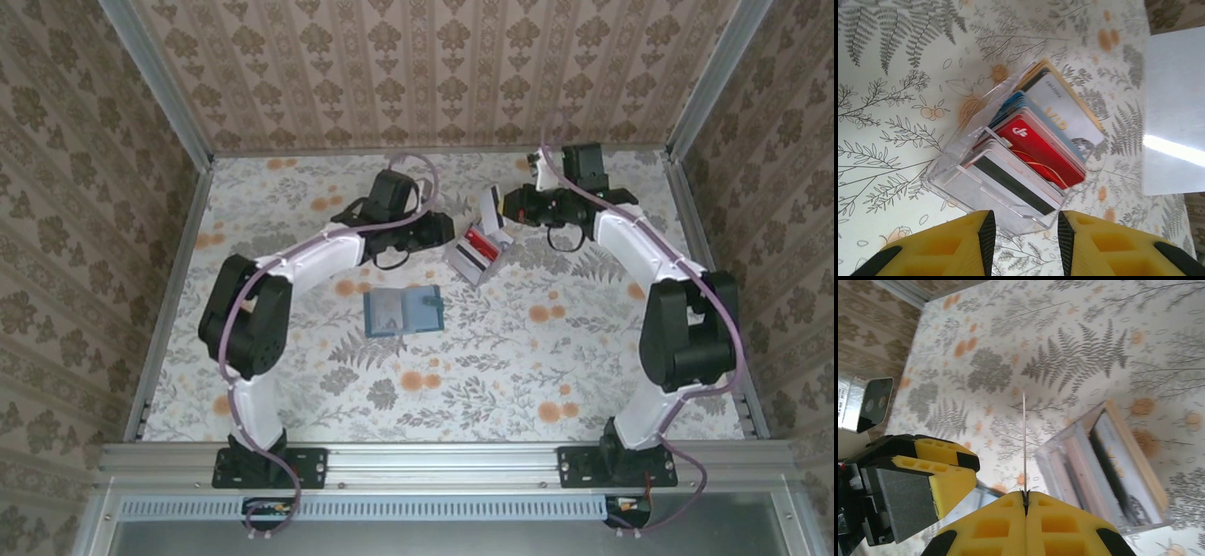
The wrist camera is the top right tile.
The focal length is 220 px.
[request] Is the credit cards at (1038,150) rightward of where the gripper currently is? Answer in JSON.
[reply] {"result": true}
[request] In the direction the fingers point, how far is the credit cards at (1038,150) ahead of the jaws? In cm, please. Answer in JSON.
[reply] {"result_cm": 8.5}
